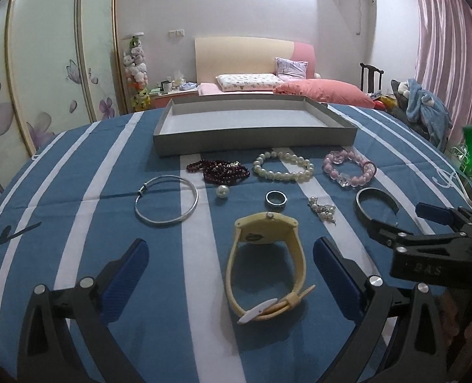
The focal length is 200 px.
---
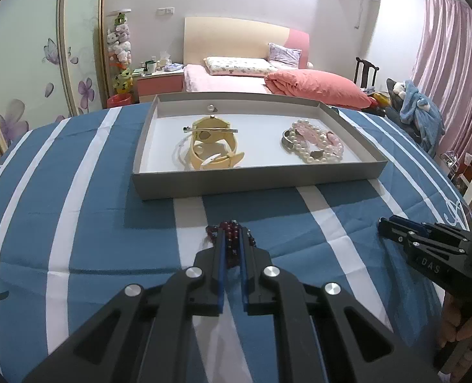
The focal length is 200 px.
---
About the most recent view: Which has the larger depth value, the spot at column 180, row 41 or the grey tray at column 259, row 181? the spot at column 180, row 41
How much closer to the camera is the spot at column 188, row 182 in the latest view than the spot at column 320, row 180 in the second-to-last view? 0.055 m
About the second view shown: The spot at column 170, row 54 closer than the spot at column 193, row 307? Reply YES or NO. NO
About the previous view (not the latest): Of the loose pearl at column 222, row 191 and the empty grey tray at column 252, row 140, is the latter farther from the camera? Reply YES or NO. YES
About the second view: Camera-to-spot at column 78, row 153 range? ~0.217 m
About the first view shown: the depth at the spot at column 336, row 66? ~2.138 m
